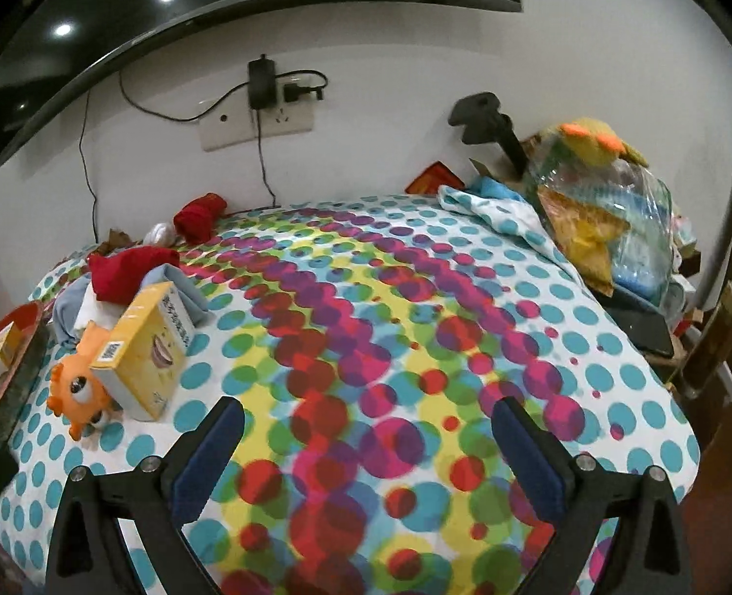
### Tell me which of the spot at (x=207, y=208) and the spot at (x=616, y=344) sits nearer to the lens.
Comparing how far the spot at (x=207, y=208) and the spot at (x=616, y=344) are from the camera, the nearer is the spot at (x=616, y=344).

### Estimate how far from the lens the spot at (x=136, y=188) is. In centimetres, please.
The spot at (x=136, y=188) sits 36.1 cm from the camera.

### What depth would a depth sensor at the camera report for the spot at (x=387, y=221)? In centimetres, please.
The camera sees the spot at (x=387, y=221) at a depth of 35.5 cm.

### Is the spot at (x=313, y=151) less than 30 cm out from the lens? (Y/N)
N

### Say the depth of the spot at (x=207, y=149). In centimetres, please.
The image puts the spot at (x=207, y=149) at a depth of 35.3 cm.

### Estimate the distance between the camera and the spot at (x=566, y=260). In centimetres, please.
The depth of the spot at (x=566, y=260) is 25.7 cm.

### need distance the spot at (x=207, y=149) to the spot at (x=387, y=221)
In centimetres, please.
A straight line from the spot at (x=207, y=149) to the spot at (x=387, y=221) would be 28.1 cm long.

